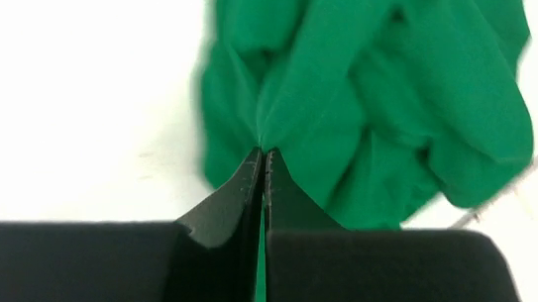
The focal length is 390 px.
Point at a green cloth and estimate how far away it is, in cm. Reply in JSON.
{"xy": [306, 79], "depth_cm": 20.0}
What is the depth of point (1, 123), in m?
0.244
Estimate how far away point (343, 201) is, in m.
0.249
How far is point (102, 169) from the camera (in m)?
0.258
